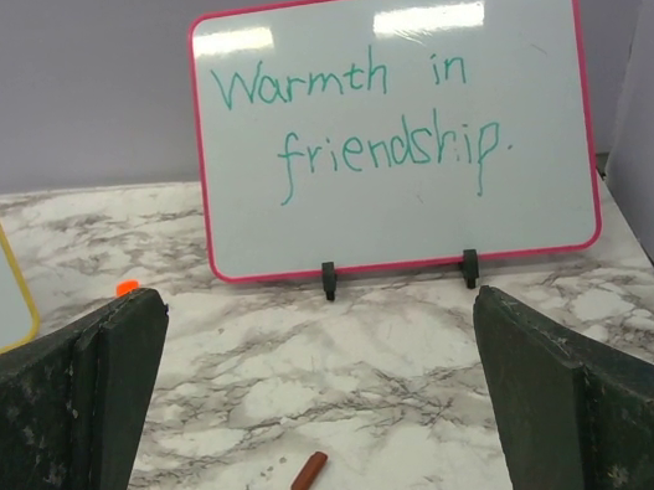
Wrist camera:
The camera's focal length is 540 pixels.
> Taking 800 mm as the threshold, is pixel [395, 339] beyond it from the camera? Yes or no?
No
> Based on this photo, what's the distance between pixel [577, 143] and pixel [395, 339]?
277 mm
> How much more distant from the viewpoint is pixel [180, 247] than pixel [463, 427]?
237 mm
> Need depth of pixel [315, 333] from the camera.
551 mm
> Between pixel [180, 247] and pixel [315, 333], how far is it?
239 mm
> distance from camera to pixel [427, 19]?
560 mm
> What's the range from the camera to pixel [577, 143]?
549 mm
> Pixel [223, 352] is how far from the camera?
548 mm
